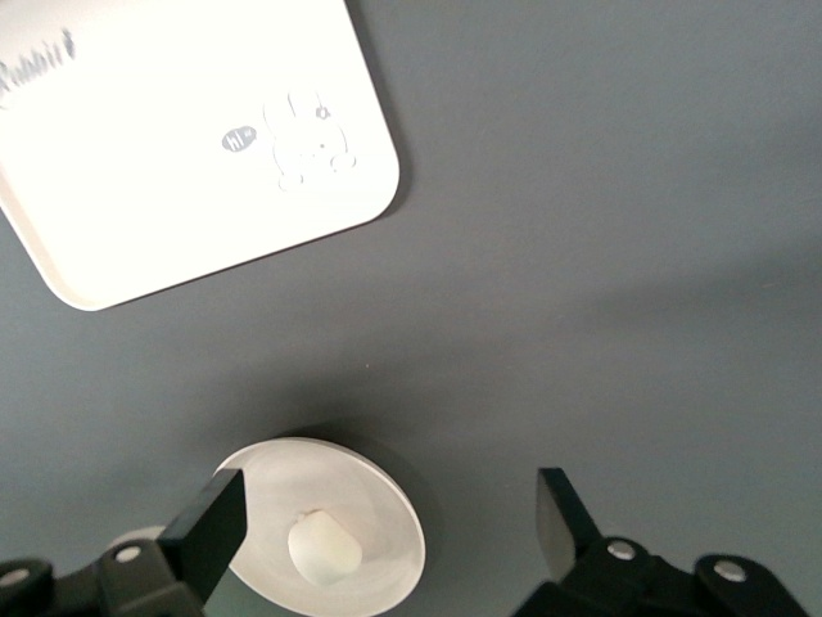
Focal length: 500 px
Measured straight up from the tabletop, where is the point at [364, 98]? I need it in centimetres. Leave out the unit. 0.0
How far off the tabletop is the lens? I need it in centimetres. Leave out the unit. 33.8
